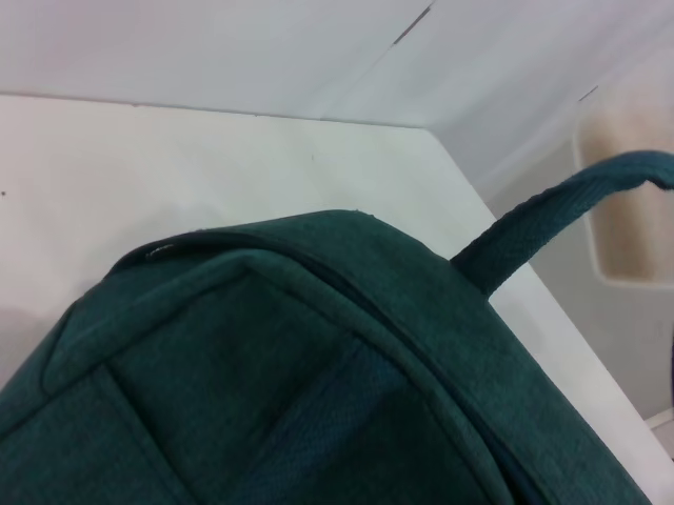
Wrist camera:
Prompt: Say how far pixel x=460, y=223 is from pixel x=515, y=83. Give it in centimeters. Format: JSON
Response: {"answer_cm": 27.0}

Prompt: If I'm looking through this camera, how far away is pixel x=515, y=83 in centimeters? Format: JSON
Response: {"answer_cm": 89.7}

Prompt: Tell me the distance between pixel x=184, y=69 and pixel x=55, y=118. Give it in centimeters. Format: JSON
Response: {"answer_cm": 9.4}

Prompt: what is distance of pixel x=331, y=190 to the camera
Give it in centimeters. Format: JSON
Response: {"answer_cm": 57.8}

